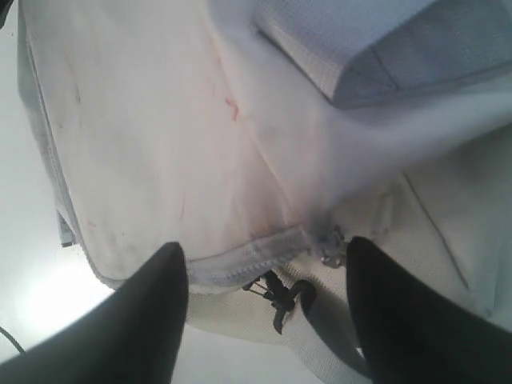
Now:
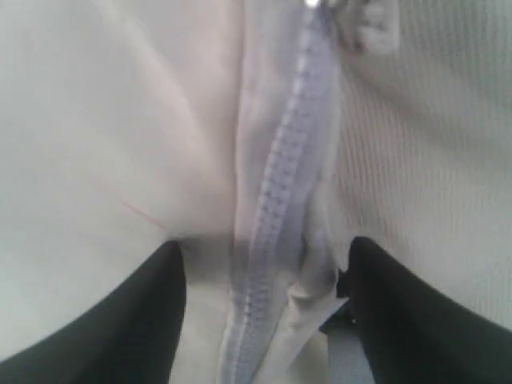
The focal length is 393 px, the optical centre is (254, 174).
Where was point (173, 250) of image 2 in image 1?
on the gripper
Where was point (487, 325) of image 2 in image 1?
on the gripper
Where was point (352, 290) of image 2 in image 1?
on the gripper
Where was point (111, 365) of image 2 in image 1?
on the gripper
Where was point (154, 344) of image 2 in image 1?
on the gripper
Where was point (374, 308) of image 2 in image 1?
on the gripper
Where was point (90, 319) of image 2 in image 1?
on the gripper
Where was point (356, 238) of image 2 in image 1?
on the gripper
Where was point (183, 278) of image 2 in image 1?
on the gripper
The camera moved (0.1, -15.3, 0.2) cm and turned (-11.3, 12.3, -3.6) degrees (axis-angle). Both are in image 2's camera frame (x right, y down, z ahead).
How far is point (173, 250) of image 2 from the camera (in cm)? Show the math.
Match in image 1: it moves with the camera, so can't triangulate
Depth by eye ≈ 11.1 cm
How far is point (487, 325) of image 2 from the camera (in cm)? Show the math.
Match in image 1: it moves with the camera, so can't triangulate
Depth by eye ≈ 7.2 cm
